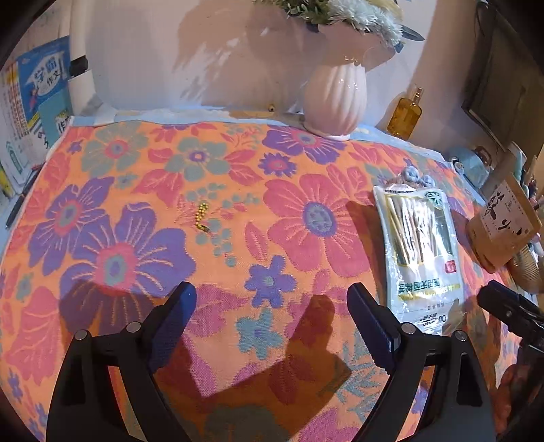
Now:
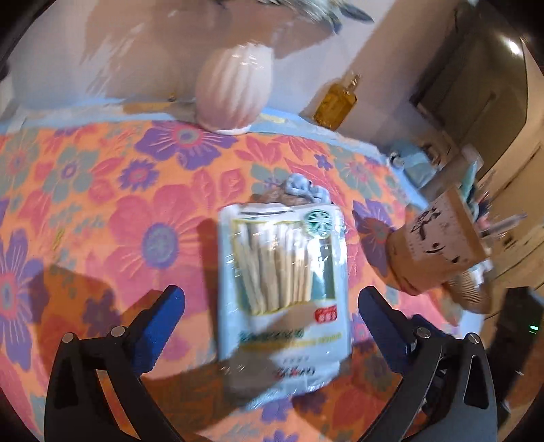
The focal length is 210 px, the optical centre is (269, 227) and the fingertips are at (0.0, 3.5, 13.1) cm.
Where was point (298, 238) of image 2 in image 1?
[425, 209]
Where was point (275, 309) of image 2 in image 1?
[420, 261]
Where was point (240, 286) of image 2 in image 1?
[394, 245]
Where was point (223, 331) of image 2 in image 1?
[389, 281]
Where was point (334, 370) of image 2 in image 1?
[459, 318]
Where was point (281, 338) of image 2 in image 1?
[426, 285]
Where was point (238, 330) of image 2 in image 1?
[398, 280]
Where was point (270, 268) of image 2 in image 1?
[412, 229]
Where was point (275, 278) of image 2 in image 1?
[416, 237]
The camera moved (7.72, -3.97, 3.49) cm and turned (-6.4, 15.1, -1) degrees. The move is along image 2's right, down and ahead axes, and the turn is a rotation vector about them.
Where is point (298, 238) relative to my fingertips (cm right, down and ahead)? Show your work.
Match in image 1: (425, 209)
Lens distortion: too large to triangulate
Depth by eye ≈ 14.2 cm
Right of the camera = (x − centre x) × depth ÷ focal length = (298 − 269) × 14.2 ÷ 210 = 2.0 cm
Down from the camera = (y − centre y) × depth ÷ focal length = (238 − 227) × 14.2 ÷ 210 = 0.7 cm
From the fingertips = (right, down, depth) − fingertips = (2.0, 0.7, 14.2) − (0.0, 3.5, 13.1) = (2.0, -2.8, 1.1) cm
Between the fingers? no
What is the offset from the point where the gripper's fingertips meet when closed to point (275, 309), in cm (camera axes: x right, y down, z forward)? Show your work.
Match in image 1: (420, 261)
Lens distortion: too large to triangulate
Depth by eye ≈ 12.7 cm
Right of the camera ≈ 0.4 cm
Down from the camera ≈ 5.3 cm
From the fingertips = (right, down, depth) − fingertips = (0.4, 5.3, 12.7) − (0.0, 3.5, 13.1) = (0.4, 1.8, -0.4) cm
Between the fingers? maybe
